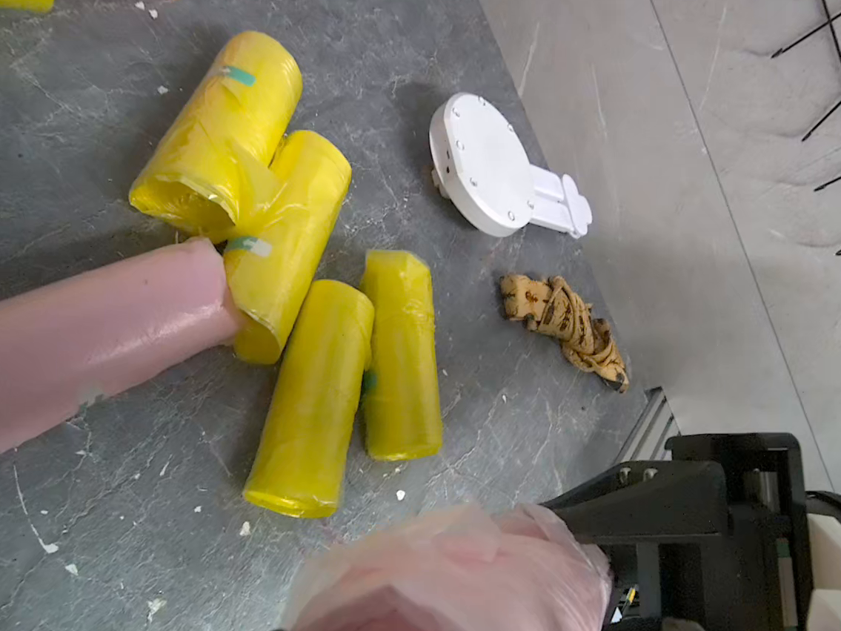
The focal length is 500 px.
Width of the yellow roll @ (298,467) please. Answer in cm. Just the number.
4.7
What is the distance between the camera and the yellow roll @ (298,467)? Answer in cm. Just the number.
27.0
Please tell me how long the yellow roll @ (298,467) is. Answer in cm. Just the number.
13.6
